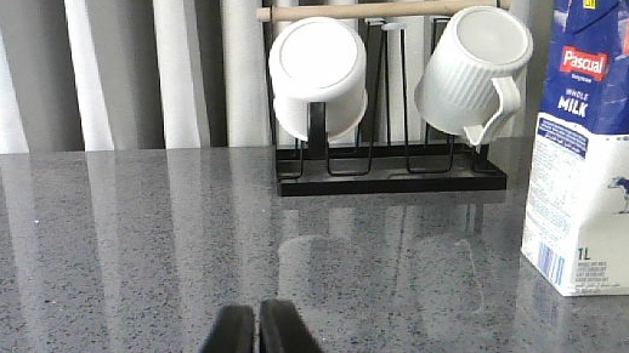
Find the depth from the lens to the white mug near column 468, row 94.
The white mug near column 468, row 94 sits about 21.0 inches away.
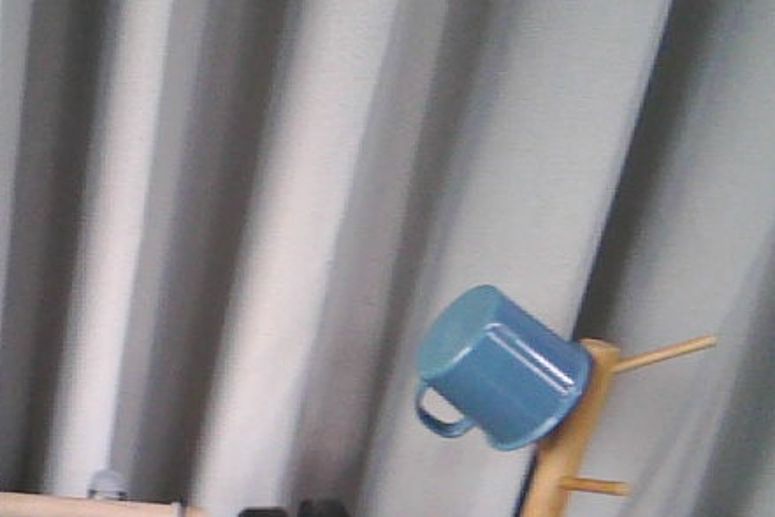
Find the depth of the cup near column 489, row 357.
The cup near column 489, row 357 sits about 18.4 inches away.
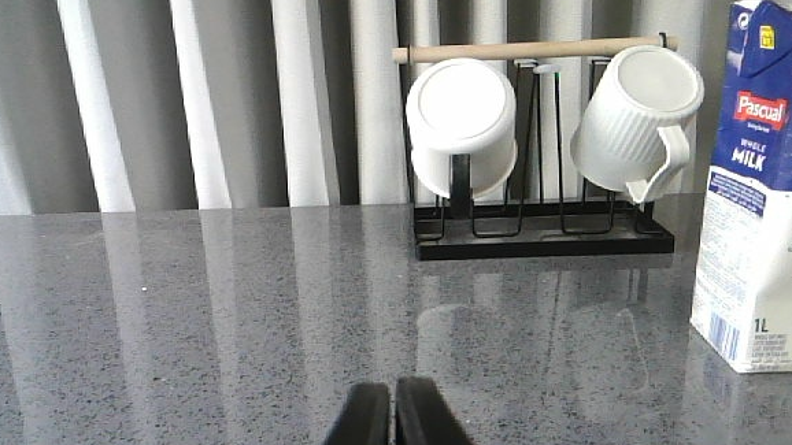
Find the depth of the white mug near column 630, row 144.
The white mug near column 630, row 144 sits about 21.0 inches away.
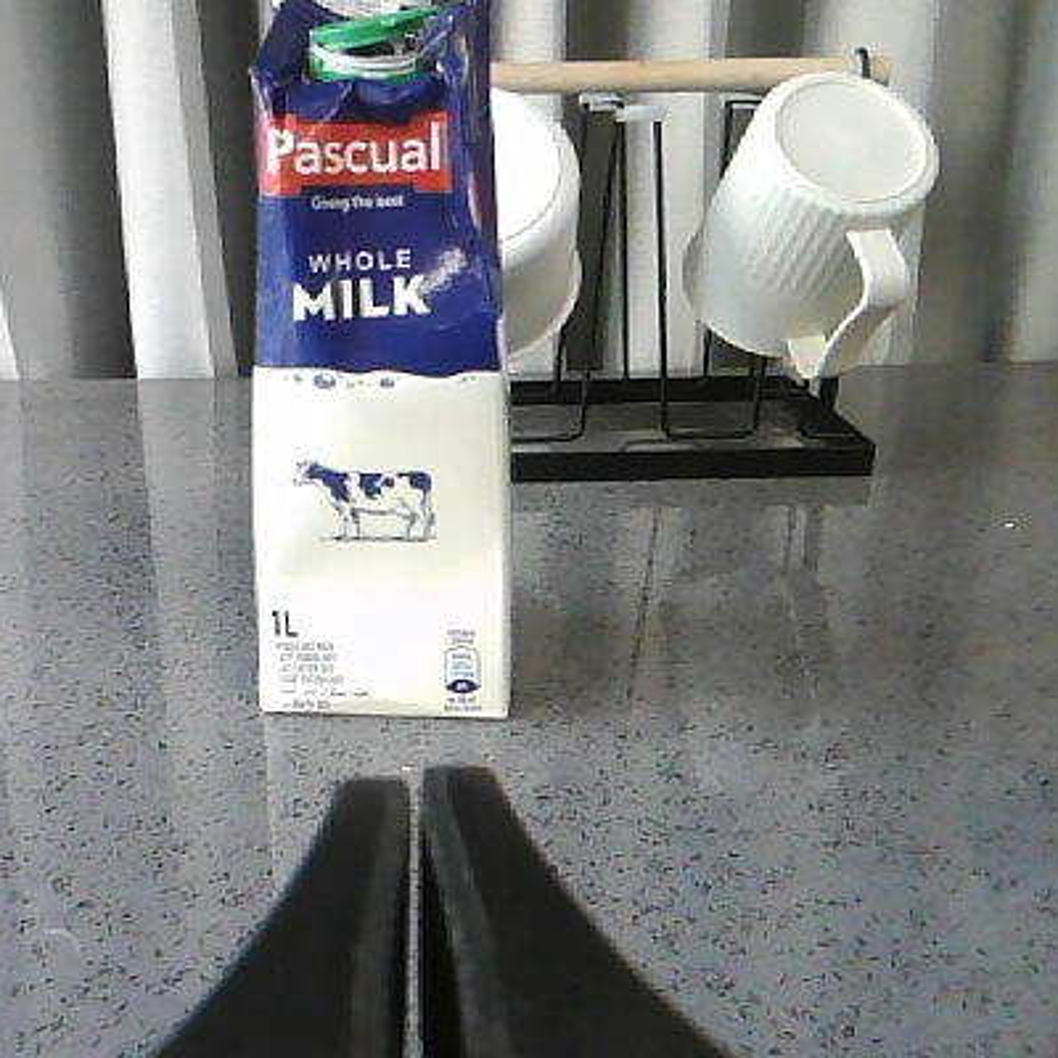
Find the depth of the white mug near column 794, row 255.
The white mug near column 794, row 255 sits about 20.9 inches away.
